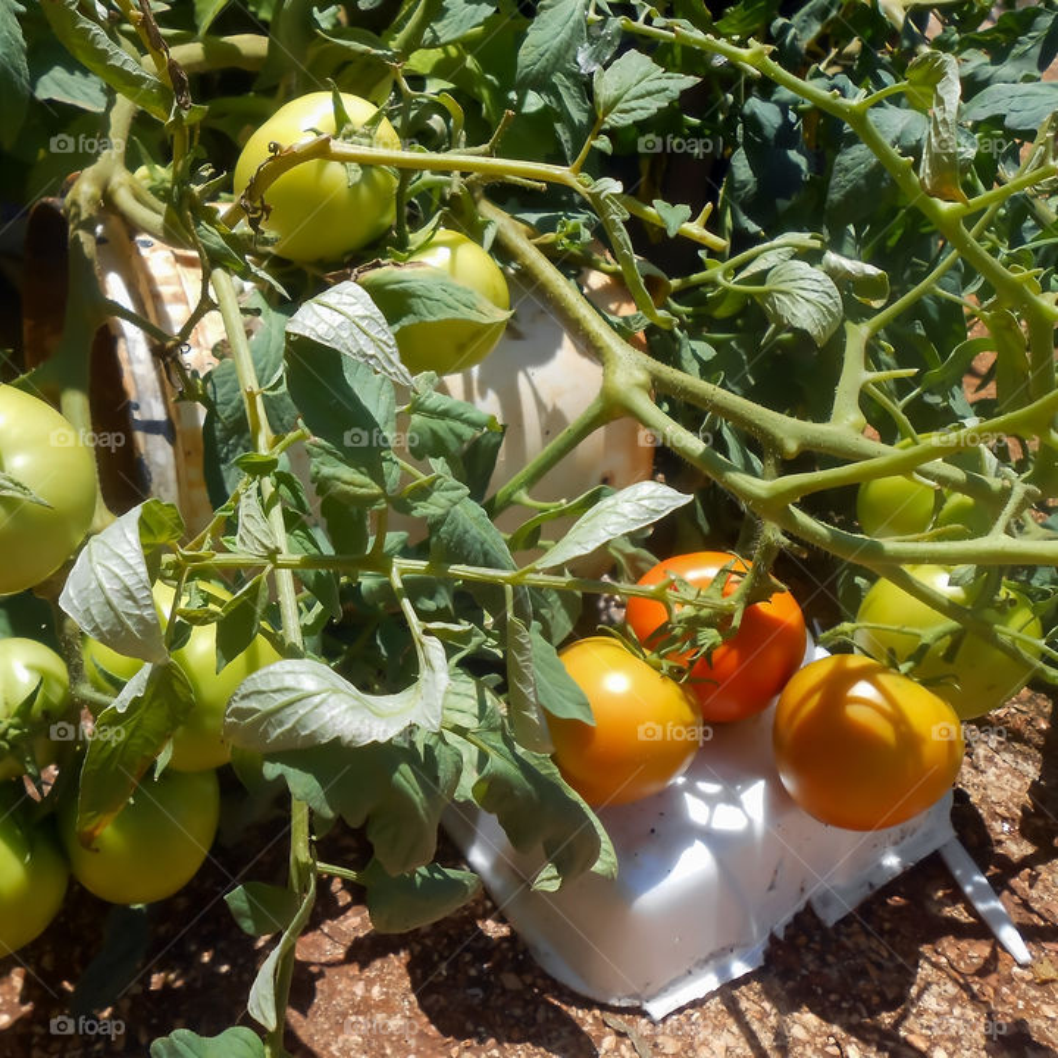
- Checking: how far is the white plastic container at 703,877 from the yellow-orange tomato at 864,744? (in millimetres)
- 77 millimeters
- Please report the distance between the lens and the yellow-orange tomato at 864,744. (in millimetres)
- 569 millimeters
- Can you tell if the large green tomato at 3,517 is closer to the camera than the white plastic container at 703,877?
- yes
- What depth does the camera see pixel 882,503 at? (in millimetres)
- 615 millimeters
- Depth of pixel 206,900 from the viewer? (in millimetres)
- 605 millimeters
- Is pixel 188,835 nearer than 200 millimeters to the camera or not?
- no
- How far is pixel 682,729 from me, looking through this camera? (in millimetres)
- 576 millimeters
